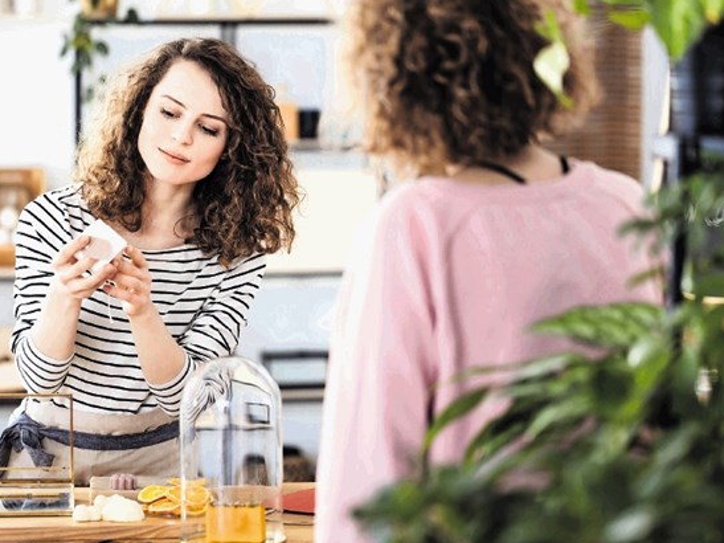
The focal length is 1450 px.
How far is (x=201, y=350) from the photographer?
2733 mm

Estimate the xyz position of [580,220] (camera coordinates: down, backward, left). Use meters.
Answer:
(-0.05, -1.56, -0.23)

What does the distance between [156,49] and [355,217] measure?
291cm

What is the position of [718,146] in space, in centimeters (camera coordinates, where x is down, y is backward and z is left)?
(-13, -148, -36)

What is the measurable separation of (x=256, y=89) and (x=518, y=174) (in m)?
1.30

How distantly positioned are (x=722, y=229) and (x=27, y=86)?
4.71 meters

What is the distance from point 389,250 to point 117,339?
1.32m

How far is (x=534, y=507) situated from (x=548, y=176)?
627 millimetres

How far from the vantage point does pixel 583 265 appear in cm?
154

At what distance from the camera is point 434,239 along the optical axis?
1.50m

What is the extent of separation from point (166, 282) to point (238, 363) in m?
0.49

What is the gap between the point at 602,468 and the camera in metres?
1.01

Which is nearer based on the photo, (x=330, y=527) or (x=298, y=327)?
(x=330, y=527)

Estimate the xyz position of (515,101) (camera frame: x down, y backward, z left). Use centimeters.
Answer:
(-18, -158, -17)

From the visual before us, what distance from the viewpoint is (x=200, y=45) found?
2.82m

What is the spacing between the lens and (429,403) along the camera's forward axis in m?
1.55

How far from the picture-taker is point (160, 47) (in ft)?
9.39

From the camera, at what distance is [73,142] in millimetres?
5809

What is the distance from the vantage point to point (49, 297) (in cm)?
257

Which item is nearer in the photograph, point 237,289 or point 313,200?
point 237,289

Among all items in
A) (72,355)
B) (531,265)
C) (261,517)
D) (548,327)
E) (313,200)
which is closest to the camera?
(548,327)

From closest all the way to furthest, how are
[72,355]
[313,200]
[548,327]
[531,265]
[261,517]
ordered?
[548,327] < [531,265] < [261,517] < [72,355] < [313,200]

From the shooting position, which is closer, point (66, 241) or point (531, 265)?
point (531, 265)
